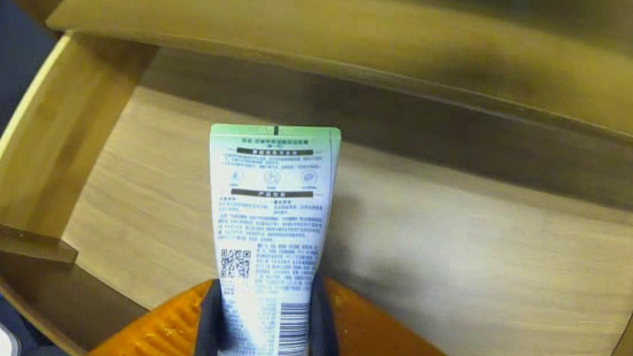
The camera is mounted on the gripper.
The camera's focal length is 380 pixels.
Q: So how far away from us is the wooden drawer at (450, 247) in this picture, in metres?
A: Its depth is about 0.242 metres.
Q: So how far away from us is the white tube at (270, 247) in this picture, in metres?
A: Its depth is about 0.126 metres.
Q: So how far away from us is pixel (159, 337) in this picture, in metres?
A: Its depth is about 0.095 metres.
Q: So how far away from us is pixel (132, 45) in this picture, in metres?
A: Its depth is about 0.297 metres.
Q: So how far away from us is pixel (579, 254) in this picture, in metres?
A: Its depth is about 0.218 metres.
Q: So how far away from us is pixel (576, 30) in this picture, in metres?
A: Its depth is about 0.146 metres.
